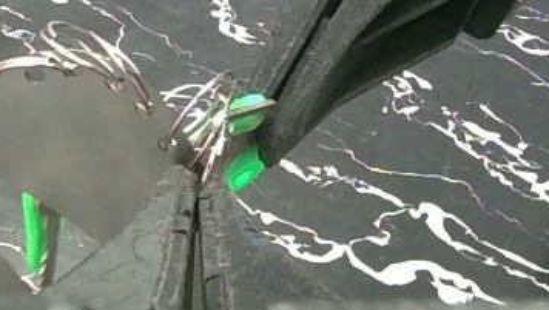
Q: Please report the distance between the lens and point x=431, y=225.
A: Point x=431, y=225 is at a depth of 366 mm.
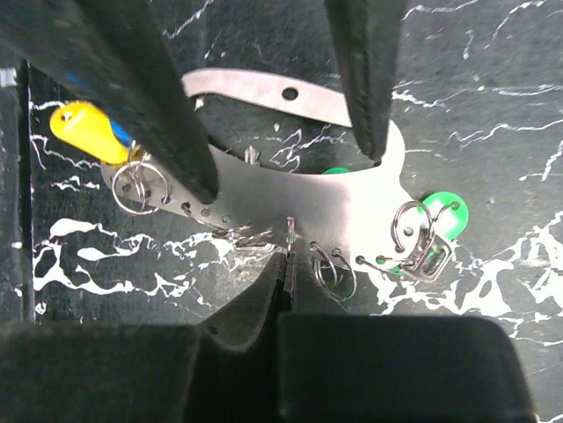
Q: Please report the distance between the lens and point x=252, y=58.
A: Point x=252, y=58 is at a depth of 196 mm.
